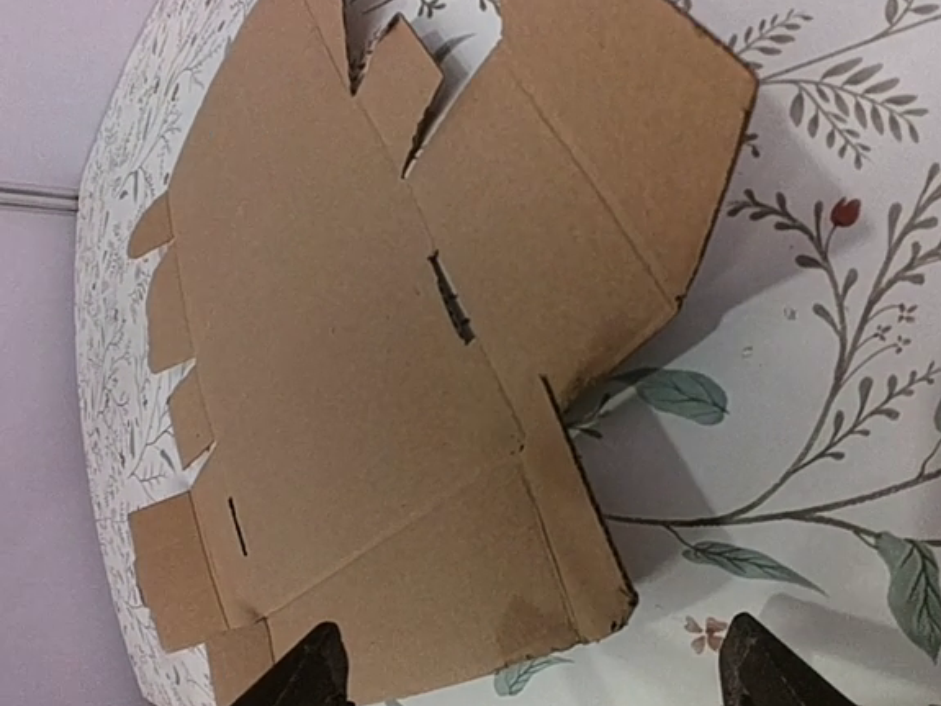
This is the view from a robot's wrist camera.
Prompt: gap between jaw tips and the cardboard seen at x=390, y=333? A rough figure will do. Write numbers in words.
Response: one hundred three millimetres

